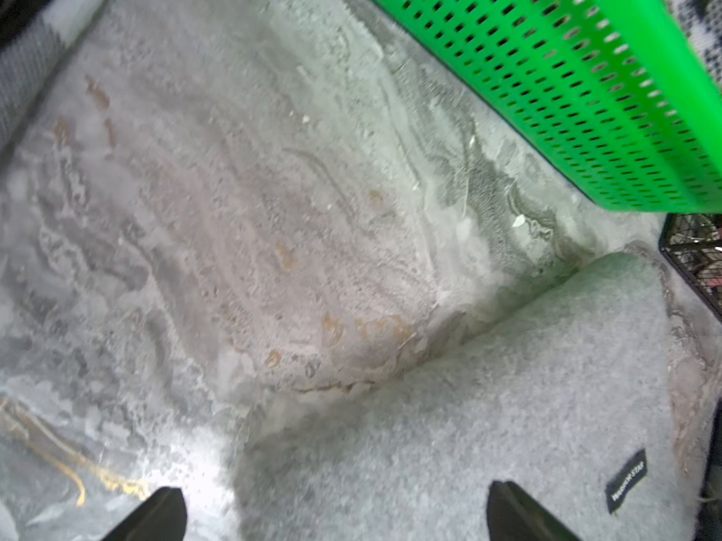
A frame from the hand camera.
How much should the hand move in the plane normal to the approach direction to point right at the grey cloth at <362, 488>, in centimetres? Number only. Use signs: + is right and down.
1.0, 3.8
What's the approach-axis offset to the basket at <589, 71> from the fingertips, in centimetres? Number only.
11.6
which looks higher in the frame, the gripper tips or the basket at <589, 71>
the basket at <589, 71>
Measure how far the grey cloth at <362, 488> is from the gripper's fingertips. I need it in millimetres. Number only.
48
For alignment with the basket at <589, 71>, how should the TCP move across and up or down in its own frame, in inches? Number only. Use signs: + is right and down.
4.5, -4.2
